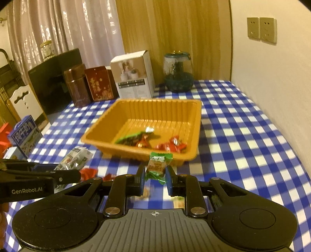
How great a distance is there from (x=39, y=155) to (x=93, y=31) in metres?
1.402

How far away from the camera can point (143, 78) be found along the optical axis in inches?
20.75

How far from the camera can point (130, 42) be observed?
553 mm

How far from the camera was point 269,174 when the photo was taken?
244 mm

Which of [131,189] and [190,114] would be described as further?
[190,114]

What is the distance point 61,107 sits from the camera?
0.849m

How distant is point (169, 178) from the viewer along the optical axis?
10.5cm

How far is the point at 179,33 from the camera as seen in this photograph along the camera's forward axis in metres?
0.522

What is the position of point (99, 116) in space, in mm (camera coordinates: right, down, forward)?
(-220, -70, 539)

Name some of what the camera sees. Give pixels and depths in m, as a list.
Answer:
- green-wrapped candy [157,166]: 0.146 m
- green wrapper [132,137]: 0.366 m

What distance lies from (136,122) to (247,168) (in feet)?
1.164

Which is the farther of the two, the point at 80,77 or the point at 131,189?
the point at 80,77

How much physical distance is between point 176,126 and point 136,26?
0.479 meters

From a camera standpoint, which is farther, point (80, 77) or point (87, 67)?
point (87, 67)

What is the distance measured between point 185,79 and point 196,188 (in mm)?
544

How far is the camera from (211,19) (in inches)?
18.29

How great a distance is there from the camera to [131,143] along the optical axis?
1.190ft

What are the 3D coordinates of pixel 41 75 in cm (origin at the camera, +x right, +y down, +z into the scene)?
(-75.5, -39.0, 68.9)
